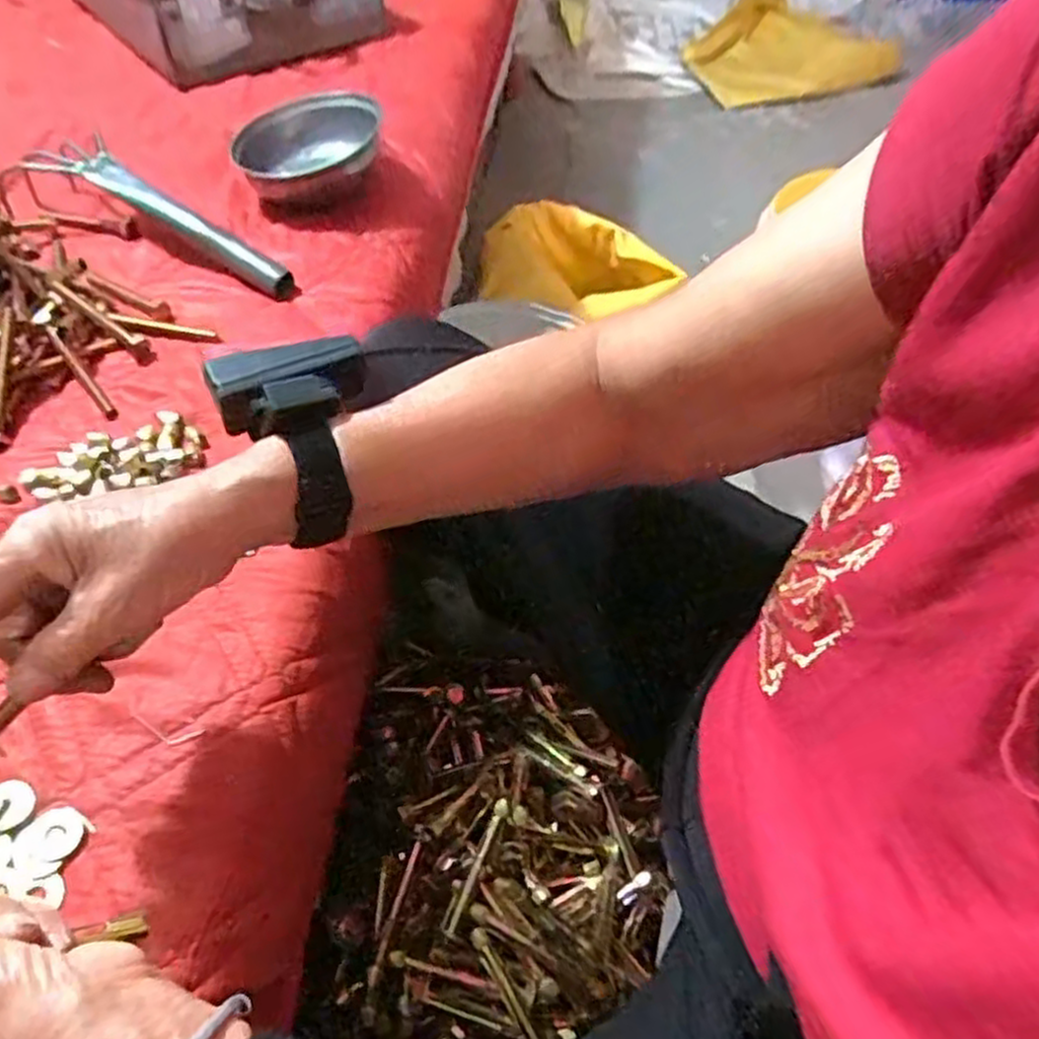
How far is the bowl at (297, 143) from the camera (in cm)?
68.9
